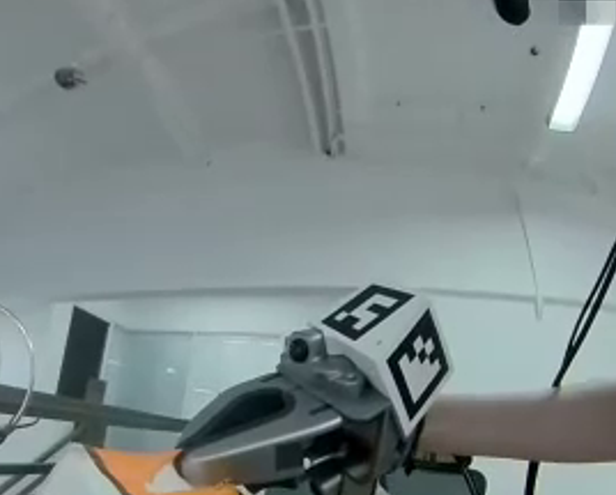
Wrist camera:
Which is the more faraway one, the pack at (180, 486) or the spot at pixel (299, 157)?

That's the spot at pixel (299, 157).

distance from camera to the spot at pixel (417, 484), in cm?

It's 143.6 cm away.

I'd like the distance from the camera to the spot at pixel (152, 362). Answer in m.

It's 4.341 m away.

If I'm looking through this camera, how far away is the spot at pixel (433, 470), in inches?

Looks like 58.1 in.

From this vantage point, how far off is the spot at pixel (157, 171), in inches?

Roughly 138.9 in.

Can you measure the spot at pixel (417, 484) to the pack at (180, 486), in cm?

Around 166.8 cm, point to point.

